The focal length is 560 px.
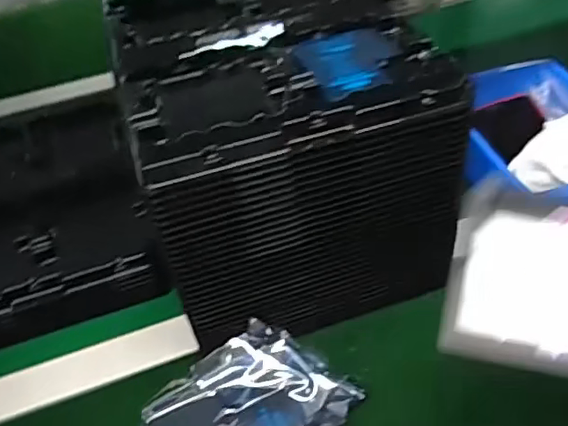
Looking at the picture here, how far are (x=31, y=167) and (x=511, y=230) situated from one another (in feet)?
1.573

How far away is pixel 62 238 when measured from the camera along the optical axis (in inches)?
20.20

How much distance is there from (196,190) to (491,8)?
77.1cm

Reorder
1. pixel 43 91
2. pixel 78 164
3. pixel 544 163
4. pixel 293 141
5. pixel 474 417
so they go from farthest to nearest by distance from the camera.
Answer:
pixel 43 91, pixel 78 164, pixel 544 163, pixel 474 417, pixel 293 141

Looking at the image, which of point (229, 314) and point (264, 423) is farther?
point (229, 314)

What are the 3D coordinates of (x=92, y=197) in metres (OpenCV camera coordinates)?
(-0.179, -0.011, 0.550)

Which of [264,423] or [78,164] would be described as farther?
[78,164]

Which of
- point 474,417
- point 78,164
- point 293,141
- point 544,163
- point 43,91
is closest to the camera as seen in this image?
point 293,141

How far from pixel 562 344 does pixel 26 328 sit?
417 mm

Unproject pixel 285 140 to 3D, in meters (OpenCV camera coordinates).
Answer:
(0.002, -0.041, 0.340)

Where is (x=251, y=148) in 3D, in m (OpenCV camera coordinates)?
(-0.018, -0.035, 0.332)

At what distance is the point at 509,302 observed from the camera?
268 mm

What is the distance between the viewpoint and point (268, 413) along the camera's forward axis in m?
0.363

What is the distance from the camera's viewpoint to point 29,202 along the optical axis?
55.1 cm

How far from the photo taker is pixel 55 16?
0.928 metres

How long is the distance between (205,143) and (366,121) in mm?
97

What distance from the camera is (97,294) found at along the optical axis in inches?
19.84

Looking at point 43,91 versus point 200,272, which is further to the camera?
point 43,91

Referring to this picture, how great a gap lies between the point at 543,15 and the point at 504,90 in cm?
40.3

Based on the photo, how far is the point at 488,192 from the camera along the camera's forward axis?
28.4 centimetres

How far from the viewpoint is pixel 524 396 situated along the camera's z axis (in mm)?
381

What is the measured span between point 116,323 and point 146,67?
228mm

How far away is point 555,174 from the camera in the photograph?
46.2 cm
